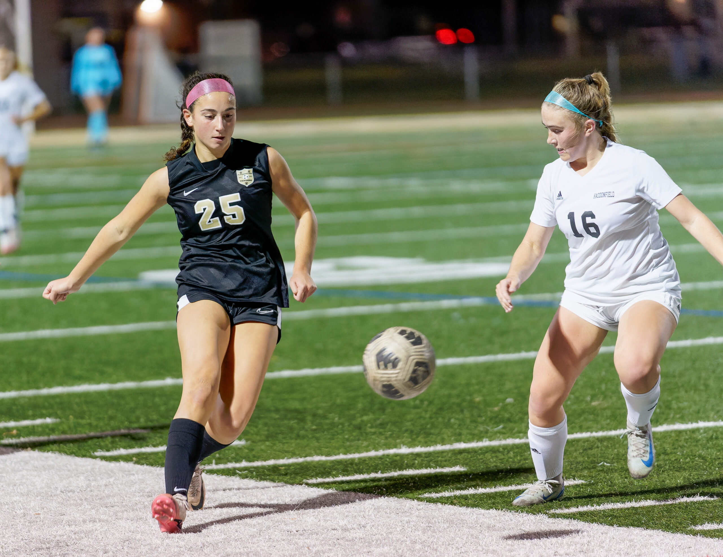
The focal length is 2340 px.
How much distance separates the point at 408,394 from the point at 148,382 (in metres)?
5.60

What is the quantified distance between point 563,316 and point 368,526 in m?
1.41

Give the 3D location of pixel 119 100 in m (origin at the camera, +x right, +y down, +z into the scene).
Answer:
(-8.21, -6.03, 79.31)

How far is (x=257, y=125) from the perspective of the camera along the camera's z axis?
66.7 meters

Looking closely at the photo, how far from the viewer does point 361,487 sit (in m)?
11.1

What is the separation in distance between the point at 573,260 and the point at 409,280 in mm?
12635

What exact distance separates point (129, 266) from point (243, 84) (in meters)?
52.7

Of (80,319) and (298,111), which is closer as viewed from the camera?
(80,319)

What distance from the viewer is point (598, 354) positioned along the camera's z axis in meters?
16.9

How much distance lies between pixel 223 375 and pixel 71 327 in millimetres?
9767

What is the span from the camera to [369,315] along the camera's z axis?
65.7 ft

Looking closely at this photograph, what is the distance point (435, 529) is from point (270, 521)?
81cm

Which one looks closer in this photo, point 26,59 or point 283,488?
point 283,488

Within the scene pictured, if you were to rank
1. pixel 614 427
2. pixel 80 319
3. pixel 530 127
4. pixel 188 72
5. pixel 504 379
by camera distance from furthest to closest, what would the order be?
pixel 188 72
pixel 530 127
pixel 80 319
pixel 504 379
pixel 614 427

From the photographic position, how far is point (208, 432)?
1033cm

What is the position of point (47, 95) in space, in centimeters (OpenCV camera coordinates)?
(-1011, -590, 7544)

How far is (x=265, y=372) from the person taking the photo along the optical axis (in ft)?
33.9

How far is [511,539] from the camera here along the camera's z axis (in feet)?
30.4

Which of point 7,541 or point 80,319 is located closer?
point 7,541

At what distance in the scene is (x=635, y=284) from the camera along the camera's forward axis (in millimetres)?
10297

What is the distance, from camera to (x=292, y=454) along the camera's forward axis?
12383mm

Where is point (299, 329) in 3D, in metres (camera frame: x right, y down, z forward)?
(-0.52, 0.42, 19.39)

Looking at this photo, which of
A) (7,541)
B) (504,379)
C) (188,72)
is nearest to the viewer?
(7,541)
